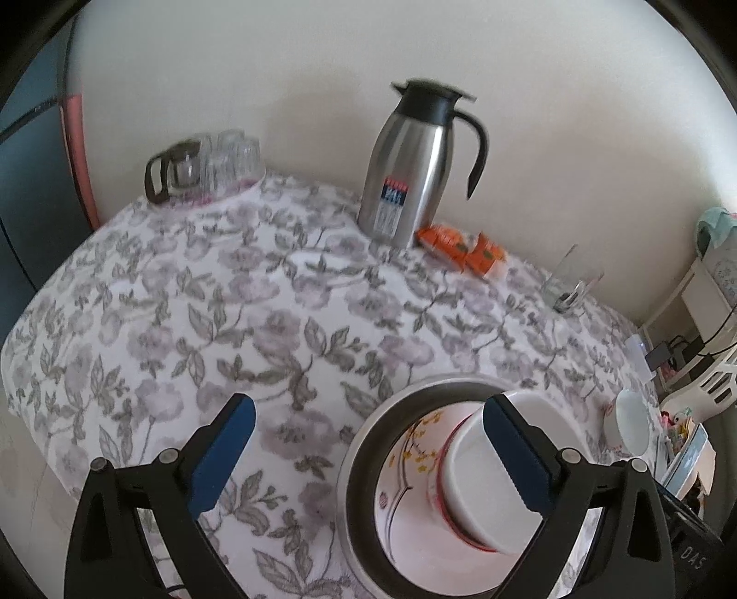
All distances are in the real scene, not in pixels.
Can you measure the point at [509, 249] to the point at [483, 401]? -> approx. 0.439 metres
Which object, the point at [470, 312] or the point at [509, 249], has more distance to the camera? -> the point at [509, 249]
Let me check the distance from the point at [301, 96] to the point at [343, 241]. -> approx. 0.352 metres
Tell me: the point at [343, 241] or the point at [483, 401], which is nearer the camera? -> the point at [483, 401]
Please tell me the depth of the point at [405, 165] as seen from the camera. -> approx. 0.359 metres
